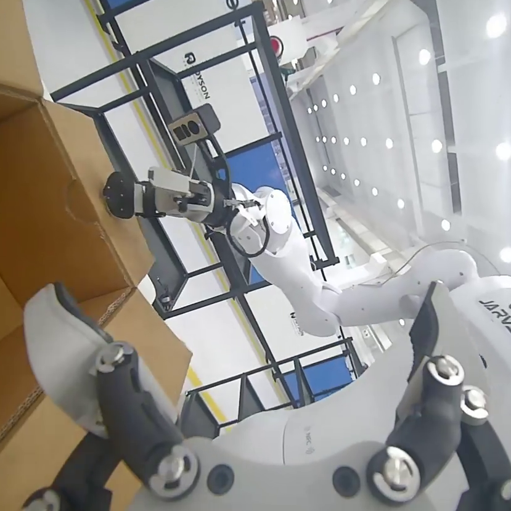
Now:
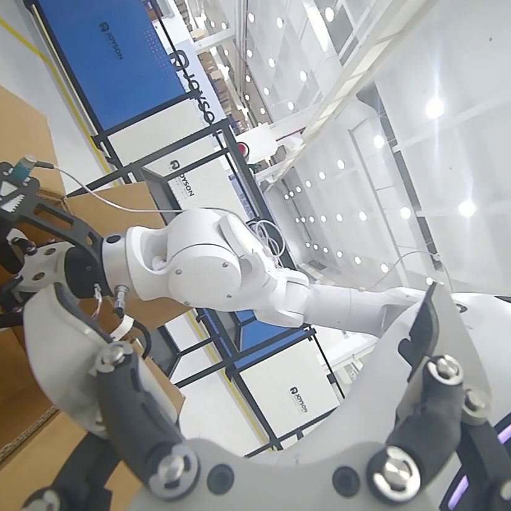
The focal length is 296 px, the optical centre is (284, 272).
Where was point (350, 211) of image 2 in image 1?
[376, 136]
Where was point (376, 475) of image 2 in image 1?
on the gripper
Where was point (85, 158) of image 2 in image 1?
[90, 41]
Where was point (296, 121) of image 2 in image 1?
[333, 18]
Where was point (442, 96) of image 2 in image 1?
[507, 13]
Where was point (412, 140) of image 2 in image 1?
[461, 60]
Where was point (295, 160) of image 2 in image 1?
[325, 67]
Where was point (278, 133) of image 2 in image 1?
[311, 31]
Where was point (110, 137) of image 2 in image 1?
[118, 18]
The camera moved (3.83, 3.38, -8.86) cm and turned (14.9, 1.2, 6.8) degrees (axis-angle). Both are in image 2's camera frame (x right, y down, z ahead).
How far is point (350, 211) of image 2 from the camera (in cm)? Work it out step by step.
Match in image 1: (376, 136)
Lens distortion: small
Corrected for the turn = (376, 136) rotated by (-14.9, -1.2, -6.8) degrees = (351, 213)
Parallax in y = 213 − 211 = 2 px, too small to triangulate
Depth ≈ 694.8 cm
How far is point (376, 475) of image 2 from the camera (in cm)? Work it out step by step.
Match in image 1: it moves with the camera, so can't triangulate
Depth ≈ 5.5 cm
